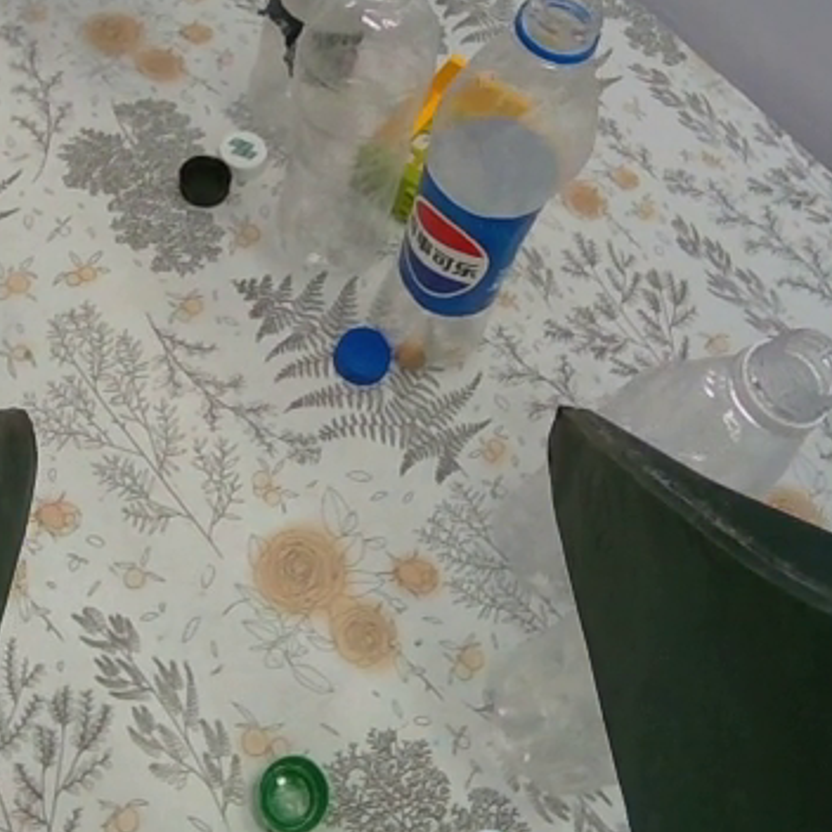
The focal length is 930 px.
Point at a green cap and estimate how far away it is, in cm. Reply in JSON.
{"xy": [294, 793], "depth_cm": 38.6}
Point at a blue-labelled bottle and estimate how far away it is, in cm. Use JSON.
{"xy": [490, 183], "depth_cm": 37.2}
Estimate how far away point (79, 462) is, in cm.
45.2
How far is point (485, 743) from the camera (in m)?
0.41
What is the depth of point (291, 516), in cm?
45.2
